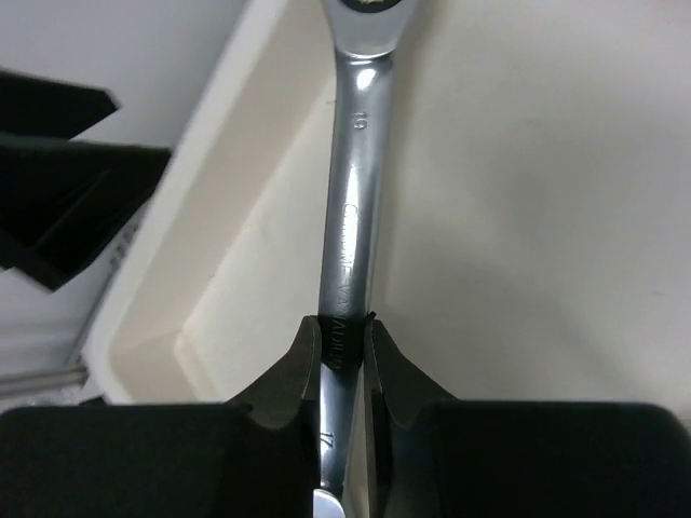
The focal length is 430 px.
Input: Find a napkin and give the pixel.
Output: I can't spot any napkin.
Input: Give a pixel on the wrench, and its distance along the optical axis in mm.
Output: (354, 194), 121 mm
